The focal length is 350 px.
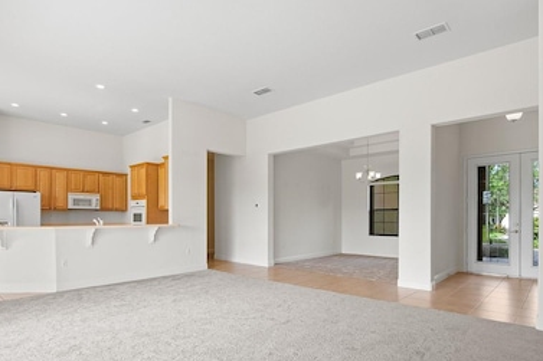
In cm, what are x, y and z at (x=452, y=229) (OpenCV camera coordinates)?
(329, 92, 629)

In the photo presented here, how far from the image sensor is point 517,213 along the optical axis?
19.8 ft

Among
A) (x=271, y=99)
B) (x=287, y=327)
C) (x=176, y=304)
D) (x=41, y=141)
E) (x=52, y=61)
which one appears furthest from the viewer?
(x=41, y=141)

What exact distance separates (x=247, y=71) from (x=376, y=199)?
17.7ft

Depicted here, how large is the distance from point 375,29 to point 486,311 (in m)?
3.40

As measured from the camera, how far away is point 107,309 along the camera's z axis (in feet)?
12.8

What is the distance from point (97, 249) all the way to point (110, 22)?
10.8 ft

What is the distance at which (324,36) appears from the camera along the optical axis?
434cm

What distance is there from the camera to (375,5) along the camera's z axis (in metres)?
3.68

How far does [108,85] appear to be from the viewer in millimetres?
5907

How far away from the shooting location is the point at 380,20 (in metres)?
3.97

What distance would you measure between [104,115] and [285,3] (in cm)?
550

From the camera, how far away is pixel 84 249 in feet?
17.5

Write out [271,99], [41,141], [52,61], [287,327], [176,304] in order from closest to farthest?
1. [287,327]
2. [176,304]
3. [52,61]
4. [271,99]
5. [41,141]

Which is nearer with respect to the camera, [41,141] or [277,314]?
[277,314]

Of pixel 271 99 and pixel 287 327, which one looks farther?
pixel 271 99

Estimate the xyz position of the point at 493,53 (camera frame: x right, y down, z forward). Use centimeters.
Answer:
(277, -155, 454)

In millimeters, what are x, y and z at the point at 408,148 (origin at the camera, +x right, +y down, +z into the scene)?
(2044, -441, 5293)

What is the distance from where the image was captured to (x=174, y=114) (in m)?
6.56

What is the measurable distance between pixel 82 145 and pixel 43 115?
128 centimetres

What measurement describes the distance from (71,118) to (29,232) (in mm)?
3666

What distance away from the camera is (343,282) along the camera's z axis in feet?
18.0

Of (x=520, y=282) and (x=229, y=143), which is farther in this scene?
(x=229, y=143)
